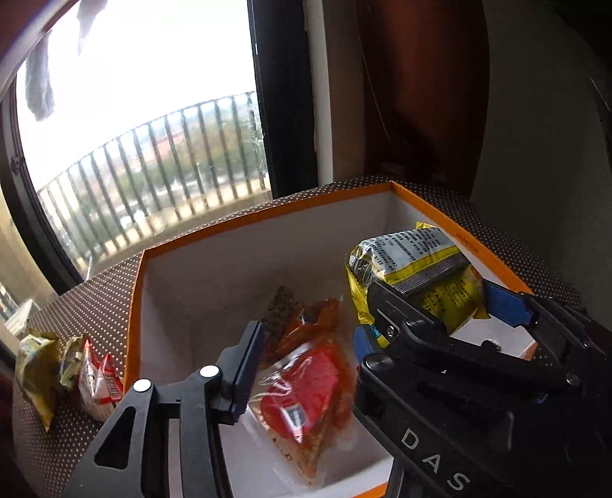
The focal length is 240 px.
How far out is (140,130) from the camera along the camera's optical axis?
0.383m

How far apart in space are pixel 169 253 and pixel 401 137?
0.477m

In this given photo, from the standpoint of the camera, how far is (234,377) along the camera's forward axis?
6.8 centimetres

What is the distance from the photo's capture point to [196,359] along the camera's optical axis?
0.722ft

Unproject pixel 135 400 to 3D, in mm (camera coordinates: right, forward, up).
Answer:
(-54, 50, -43)

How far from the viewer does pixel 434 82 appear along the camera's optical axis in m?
0.310

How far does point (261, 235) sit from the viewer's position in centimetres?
22.0

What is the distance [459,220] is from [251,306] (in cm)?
38.9

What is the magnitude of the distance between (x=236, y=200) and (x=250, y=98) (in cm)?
29.1

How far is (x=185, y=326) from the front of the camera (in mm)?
238

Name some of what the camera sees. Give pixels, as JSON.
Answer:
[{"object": "red snack packet", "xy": [306, 398]}]

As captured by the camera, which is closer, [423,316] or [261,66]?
[423,316]

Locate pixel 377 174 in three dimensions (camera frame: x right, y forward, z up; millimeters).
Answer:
(165, 534, 217)

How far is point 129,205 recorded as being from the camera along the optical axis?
47.5cm

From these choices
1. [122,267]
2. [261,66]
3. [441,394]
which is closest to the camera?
[441,394]

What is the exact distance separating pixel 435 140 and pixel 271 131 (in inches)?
15.23

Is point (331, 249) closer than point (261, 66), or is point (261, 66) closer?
point (331, 249)

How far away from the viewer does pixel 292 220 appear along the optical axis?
22.3cm
